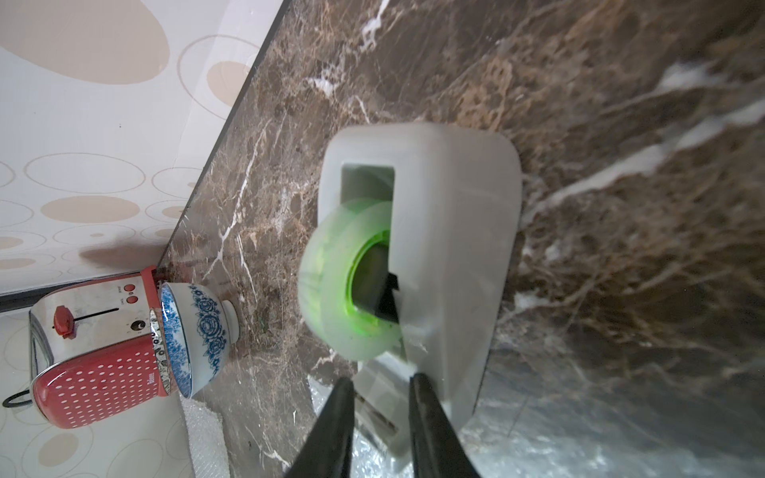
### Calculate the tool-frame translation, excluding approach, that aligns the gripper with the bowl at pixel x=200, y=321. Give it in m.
The gripper should go 0.180m left and 0.098m down.

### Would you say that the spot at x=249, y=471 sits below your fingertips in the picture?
Yes.

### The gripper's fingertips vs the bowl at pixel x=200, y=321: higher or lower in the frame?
In the frame, the gripper's fingertips appear lower than the bowl at pixel x=200, y=321.

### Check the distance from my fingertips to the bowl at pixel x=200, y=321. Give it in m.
It measures 0.246m.

